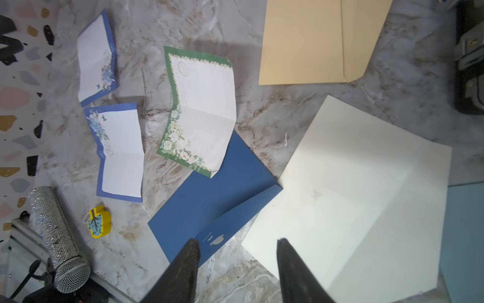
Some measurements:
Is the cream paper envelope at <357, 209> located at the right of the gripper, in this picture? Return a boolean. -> true
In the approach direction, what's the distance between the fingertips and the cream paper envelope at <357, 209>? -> About 8.3 cm.
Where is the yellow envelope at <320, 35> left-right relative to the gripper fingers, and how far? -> That's 10.1 cm to the right.
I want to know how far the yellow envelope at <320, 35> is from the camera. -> Roughly 21.4 cm.
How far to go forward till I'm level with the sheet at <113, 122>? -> The sheet at <113, 122> is 23.5 cm ahead.
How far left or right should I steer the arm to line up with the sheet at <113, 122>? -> From here, 23.2 cm to the left.
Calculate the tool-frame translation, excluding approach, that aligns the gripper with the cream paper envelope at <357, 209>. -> You'd move 13.4 cm to the right and 5.5 cm down.
